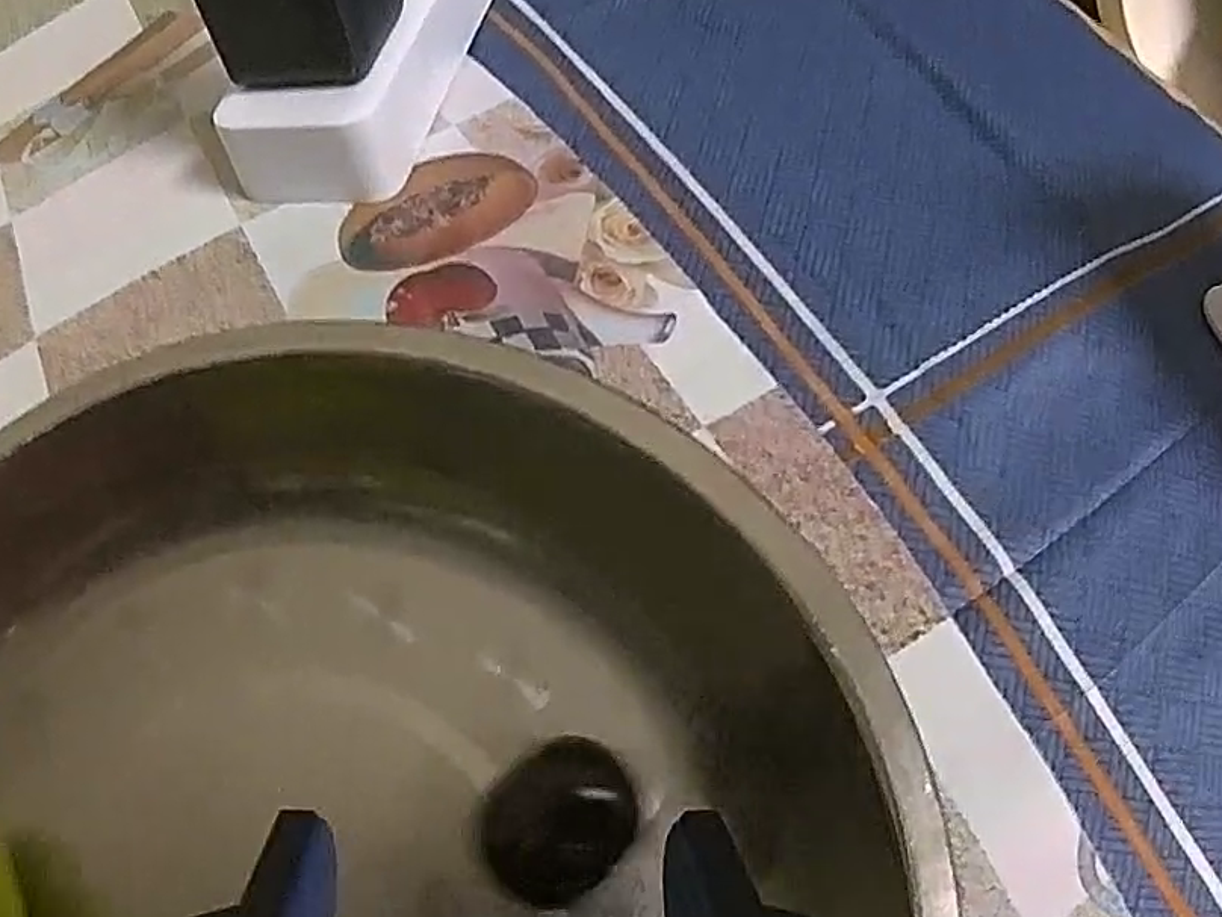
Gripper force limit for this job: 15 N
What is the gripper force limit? The gripper force limit is 15 N.
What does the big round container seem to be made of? Metal
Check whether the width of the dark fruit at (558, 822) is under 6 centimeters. Yes.
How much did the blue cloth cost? Can't tell from the photo.
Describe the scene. A large round metal pan sits on a checkered surface printed with food pictures, with a dark, shiny round object inside it and two gripper fingertips at the bottom edge. A blue cloth with white and orange lines lies to the right. A white object with a black part stands near the top.
